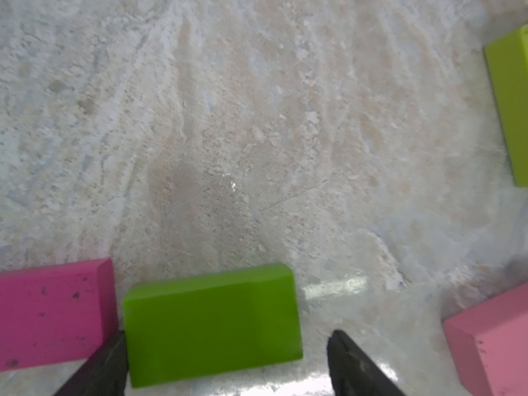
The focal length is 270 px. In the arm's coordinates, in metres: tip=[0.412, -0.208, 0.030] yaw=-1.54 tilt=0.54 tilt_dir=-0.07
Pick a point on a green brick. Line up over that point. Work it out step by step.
Green brick: at (207, 325)
Spot straight below the gripper: (230, 340)
Gap right in the picture ≈ -0.008 m
Gap up in the picture ≈ 0.006 m
Picture right, in the arm's axes = (cos(yaw), sin(yaw)) = (cos(-1.54), sin(-1.54)) = (0.031, -1.000)
Picture up, in the arm's axes = (-sin(yaw), cos(yaw)) = (1.000, 0.031)
Move = gap right × picture right + gap up × picture up = -0.008 × (0.031, -1.000) + 0.006 × (1.000, 0.031) = (0.006, 0.008) m
New position = tip + move = (0.412, -0.208) + (0.006, 0.008) = (0.418, -0.200) m
Length of the move = √(0.006² + 0.008²) = 0.010 m
Lined up to begin with (within 0.02 m)? 0.010 < 0.02, so yes
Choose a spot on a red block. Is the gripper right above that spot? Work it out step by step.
Red block: at (36, 316)
Spot straight below the gripper: (230, 340)
Gap right in the picture ≈ -0.065 m
Gap up in the picture ≈ 0.010 m
Picture right, in the arm's axes = (cos(yaw), sin(yaw)) = (cos(-1.54), sin(-1.54)) = (0.031, -1.000)
Picture up, in the arm's axes = (-sin(yaw), cos(yaw)) = (1.000, 0.031)
Move = gap right × picture right + gap up × picture up = -0.065 × (0.031, -1.000) + 0.010 × (1.000, 0.031) = (0.008, 0.065) m
New position = tip + move = (0.412, -0.208) + (0.008, 0.065) = (0.420, -0.143) m
Length of the move = √(0.008² + 0.065²) = 0.065 m
Lined up (within 0.02 m)? 0.065 ≥ 0.02, so no
